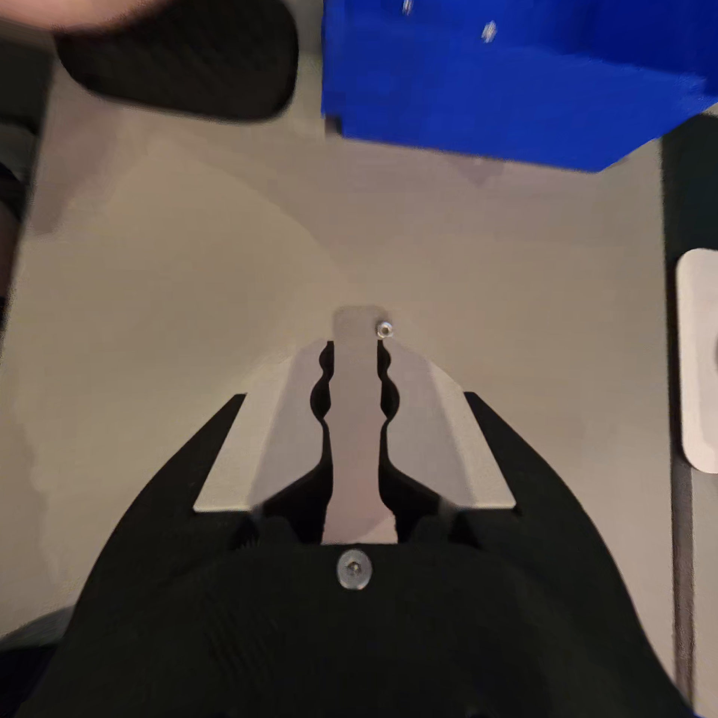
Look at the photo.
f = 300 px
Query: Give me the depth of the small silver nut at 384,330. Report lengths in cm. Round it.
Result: 26 cm
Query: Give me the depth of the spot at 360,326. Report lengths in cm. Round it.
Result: 26 cm
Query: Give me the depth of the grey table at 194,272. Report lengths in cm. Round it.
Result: 25 cm
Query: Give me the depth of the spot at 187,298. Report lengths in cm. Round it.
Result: 24 cm
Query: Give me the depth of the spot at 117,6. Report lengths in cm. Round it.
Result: 21 cm
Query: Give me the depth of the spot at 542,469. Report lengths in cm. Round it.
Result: 7 cm
